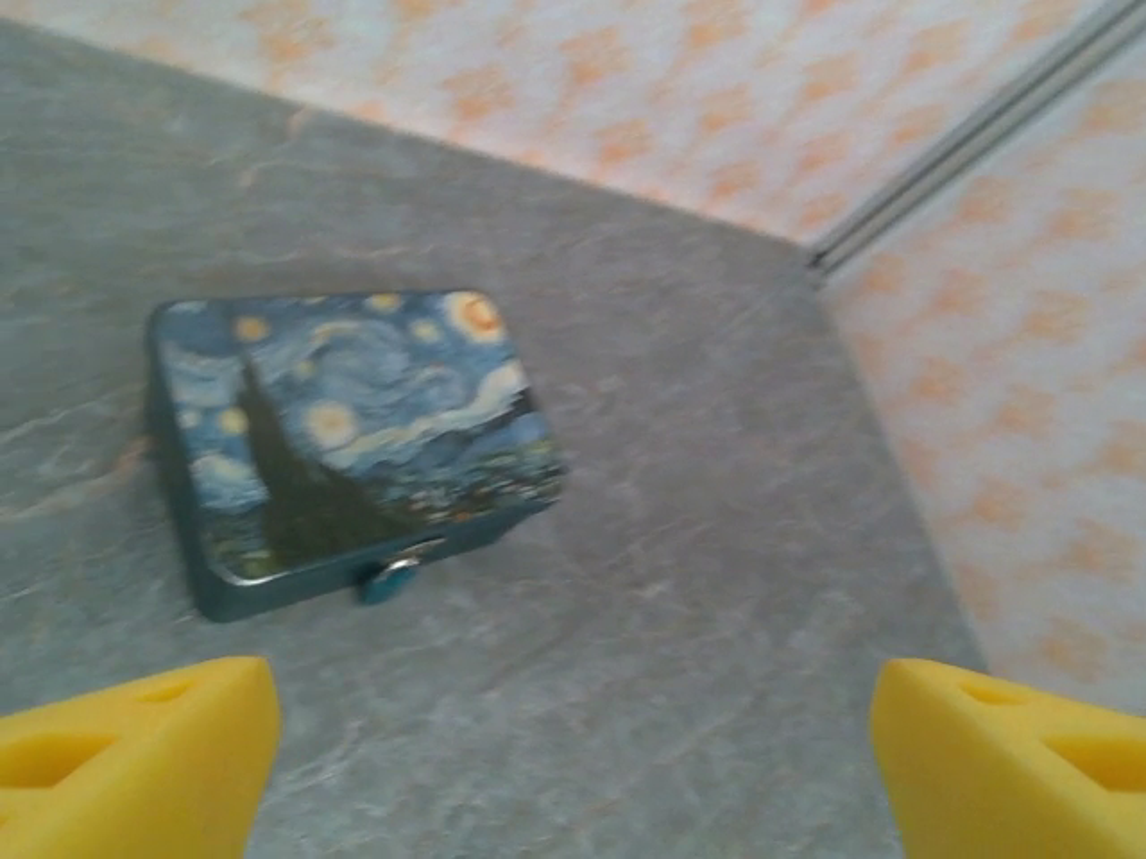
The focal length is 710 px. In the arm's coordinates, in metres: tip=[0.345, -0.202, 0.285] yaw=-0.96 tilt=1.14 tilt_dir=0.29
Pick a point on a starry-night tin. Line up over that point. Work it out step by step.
Starry-night tin: at (351, 439)
Going straight down, the gripper lands at: (209, 825)
Offset right in the image ~ 0.009 m
Offset up in the image ~ 0.147 m
Image right, in the arm's axes = (cos(yaw), sin(yaw)) = (cos(-0.96), sin(-0.96)) = (0.574, -0.819)
Image up, in the arm's axes = (-sin(yaw), cos(yaw)) = (0.819, 0.574)
Move = offset right * image right + offset up * image up = 0.009 * (0.574, -0.819) + 0.147 * (0.819, 0.574) = (0.126, 0.077) m
Target = tip + move = (0.345, -0.202) + (0.126, 0.077) = (0.471, -0.125) m
Length of the move = sqrt(0.126**2 + 0.077**2) = 0.148 m
Lined up before moving (within 0.02 m)? 0.148 >= 0.02, so no
